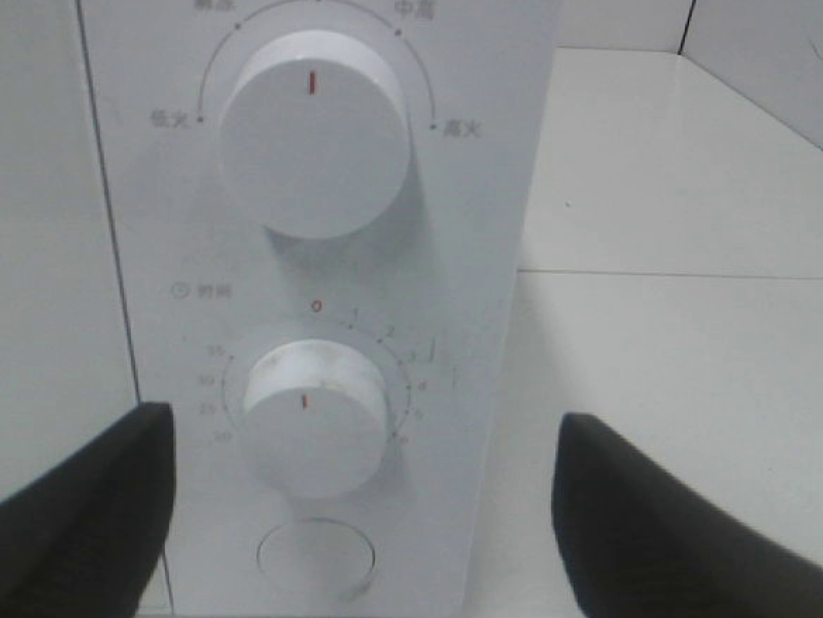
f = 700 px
Operator: I need the approach-axis distance from the fingertips to the round button at x=317, y=558. (Unit: inches)
Robot: 2.0
Operator: Need to align with the round button at x=317, y=558: what's my horizontal and vertical correction, in inches? Count left and down as positive.
Robot: (+0.5, +2.8)
